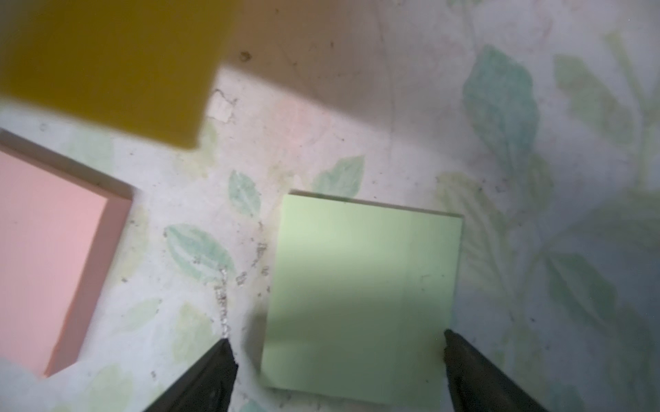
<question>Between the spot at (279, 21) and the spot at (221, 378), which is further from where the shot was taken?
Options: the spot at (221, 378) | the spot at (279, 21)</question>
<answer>the spot at (279, 21)</answer>
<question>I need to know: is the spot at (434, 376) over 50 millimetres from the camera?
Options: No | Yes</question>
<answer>Yes</answer>
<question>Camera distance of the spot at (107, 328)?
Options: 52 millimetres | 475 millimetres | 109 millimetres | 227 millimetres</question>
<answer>109 millimetres</answer>
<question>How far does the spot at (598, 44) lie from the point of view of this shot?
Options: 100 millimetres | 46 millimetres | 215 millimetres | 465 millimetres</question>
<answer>100 millimetres</answer>
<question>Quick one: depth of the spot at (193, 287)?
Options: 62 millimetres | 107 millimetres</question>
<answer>107 millimetres</answer>
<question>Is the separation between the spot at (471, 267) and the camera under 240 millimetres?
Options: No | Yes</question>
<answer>Yes</answer>
